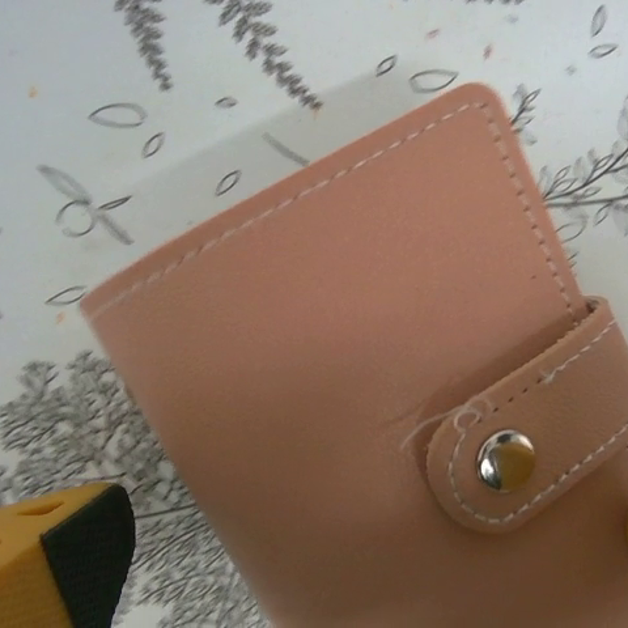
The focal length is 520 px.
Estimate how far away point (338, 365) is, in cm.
8.0
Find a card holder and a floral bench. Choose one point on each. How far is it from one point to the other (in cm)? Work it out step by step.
Card holder: at (347, 380), depth ≈ 8.0 cm
Floral bench: at (59, 105), depth ≈ 9.5 cm
Difference across the image ≈ 7.4 cm
Depth difference = 9.5 − 8.0 = 1.5 cm
Distance = √(difference across the image² + depth difference²) = √(7.4² + 1.5²) = 7.6 cm
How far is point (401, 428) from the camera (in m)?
0.082
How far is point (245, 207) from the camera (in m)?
0.076
